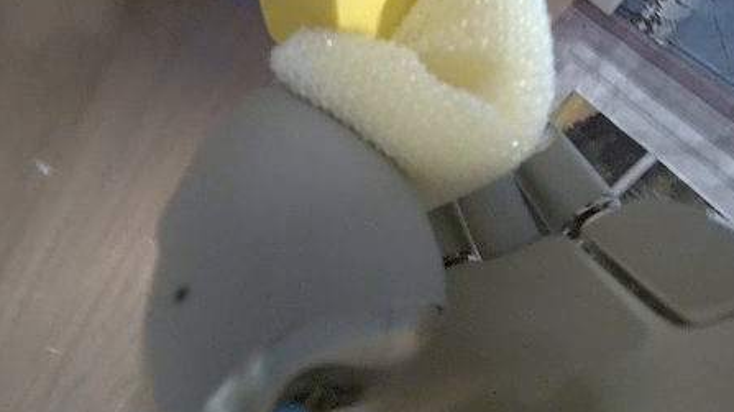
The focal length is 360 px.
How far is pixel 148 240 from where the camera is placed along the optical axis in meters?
0.178

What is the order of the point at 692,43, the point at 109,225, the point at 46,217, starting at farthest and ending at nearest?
the point at 692,43 → the point at 109,225 → the point at 46,217

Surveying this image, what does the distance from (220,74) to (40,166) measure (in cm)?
5.7

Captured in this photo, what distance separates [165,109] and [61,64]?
3.3 centimetres

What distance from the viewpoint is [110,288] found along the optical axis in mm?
185

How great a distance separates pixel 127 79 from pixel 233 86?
38 millimetres

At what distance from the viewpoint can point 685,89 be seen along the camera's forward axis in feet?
1.465

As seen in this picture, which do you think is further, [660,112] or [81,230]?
[660,112]

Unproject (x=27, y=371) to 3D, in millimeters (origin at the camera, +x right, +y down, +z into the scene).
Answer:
(-164, 73, 190)

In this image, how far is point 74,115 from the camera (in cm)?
10.5

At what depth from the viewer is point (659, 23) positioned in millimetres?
459

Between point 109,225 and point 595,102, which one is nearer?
point 109,225

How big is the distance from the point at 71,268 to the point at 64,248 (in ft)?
0.050

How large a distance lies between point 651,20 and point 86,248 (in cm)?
63.5

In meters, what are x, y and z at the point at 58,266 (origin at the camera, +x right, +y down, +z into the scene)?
(-0.119, 0.021, 0.148)

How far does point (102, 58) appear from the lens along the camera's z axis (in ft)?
0.322

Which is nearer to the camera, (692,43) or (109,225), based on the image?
(109,225)

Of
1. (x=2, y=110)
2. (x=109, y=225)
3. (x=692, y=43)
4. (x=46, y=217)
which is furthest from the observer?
(x=692, y=43)

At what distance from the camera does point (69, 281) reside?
0.159 metres

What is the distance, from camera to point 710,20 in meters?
0.436

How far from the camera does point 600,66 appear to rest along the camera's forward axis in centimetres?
48.7

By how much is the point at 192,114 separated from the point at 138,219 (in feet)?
0.182

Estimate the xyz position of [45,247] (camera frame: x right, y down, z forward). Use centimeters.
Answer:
(-11.3, 1.3, 13.5)
